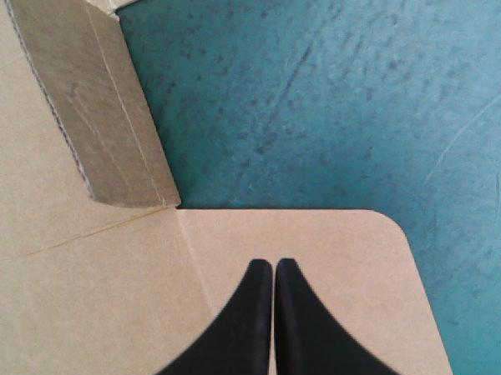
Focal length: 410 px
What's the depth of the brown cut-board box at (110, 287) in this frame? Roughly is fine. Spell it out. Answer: Twenty-two centimetres
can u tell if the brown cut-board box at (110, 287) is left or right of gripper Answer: Left
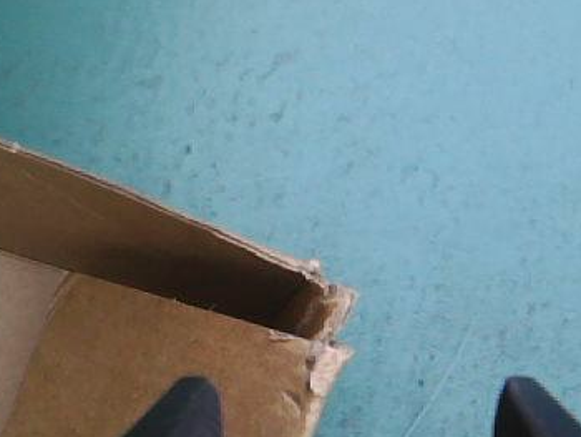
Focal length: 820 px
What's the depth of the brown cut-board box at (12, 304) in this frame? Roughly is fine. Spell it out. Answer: Twenty-six centimetres
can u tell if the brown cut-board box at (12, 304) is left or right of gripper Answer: Left
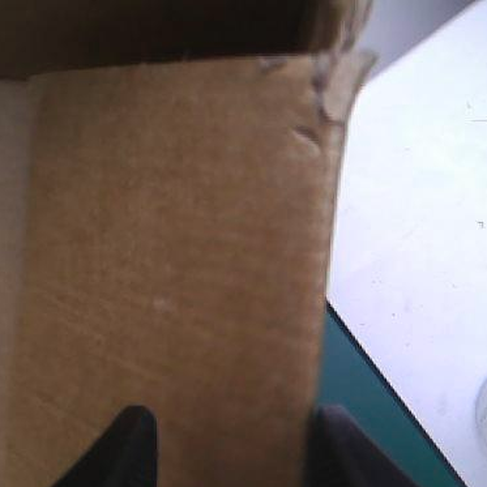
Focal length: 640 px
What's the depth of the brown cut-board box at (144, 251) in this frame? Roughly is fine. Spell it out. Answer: Fifteen centimetres
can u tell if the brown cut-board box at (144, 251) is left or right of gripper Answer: Left
